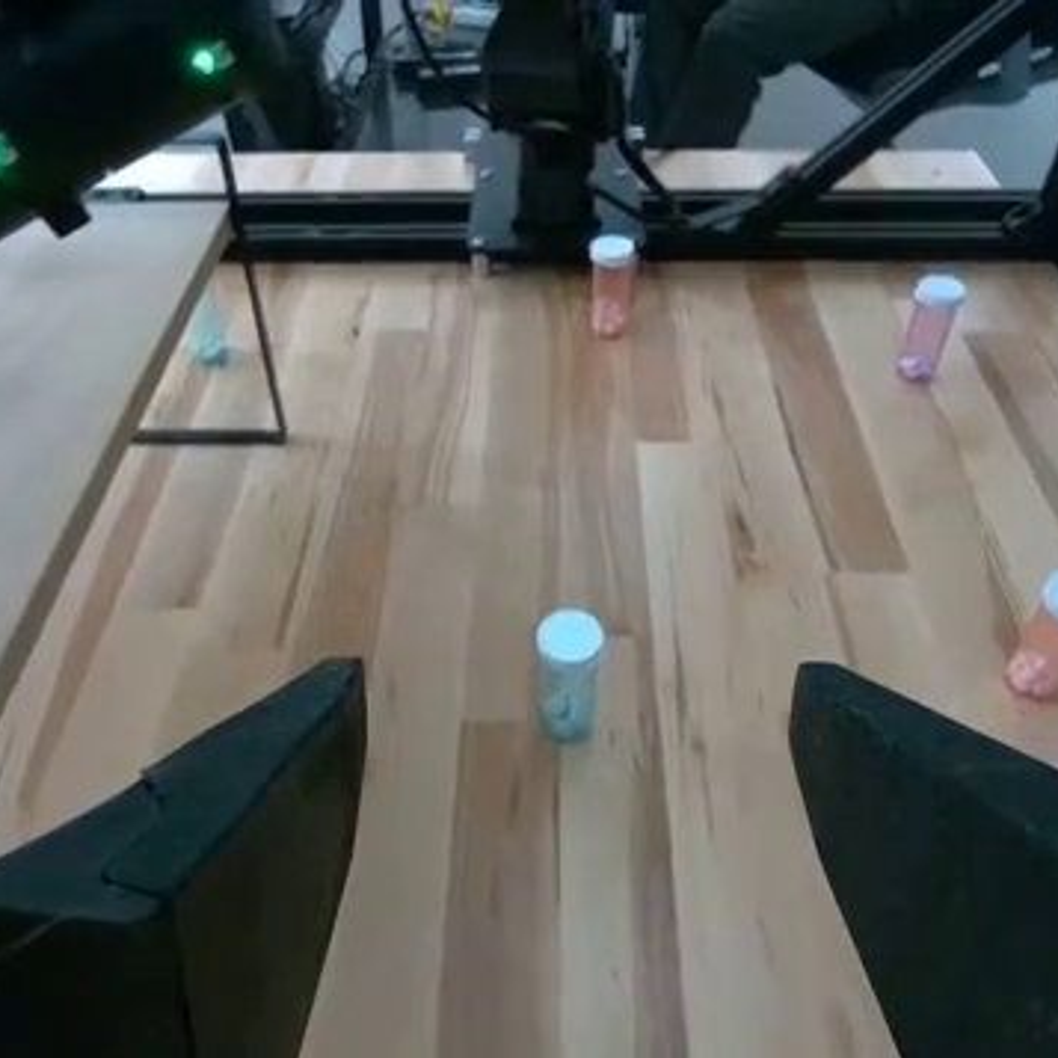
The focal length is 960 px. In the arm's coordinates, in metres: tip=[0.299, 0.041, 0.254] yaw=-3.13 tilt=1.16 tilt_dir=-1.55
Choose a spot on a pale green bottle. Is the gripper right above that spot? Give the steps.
Pale green bottle: pixel (567, 674)
Going straight down, the gripper lands: below the picture
Offset right in the picture ≈ 0.004 m
Offset up in the picture ≈ 0.172 m
Picture right, in the arm's axes = (cos(yaw), sin(yaw)) = (cos(-3.13), sin(-3.13)) = (-1.000, -0.012)
Picture up, in the arm's axes = (-sin(yaw), cos(yaw)) = (0.012, -1.000)
Move = offset right × picture right + offset up × picture up = 0.004 × (-1.000, -0.012) + 0.172 × (0.012, -1.000) = (-0.002, -0.172) m
New position = tip + move = (0.299, 0.041) + (-0.002, -0.172) = (0.297, -0.131) m
Length of the move = √((-0.002)² + (-0.172)²) = 0.172 m
Lined up (within 0.02 m)? 0.172 ≥ 0.02, so no
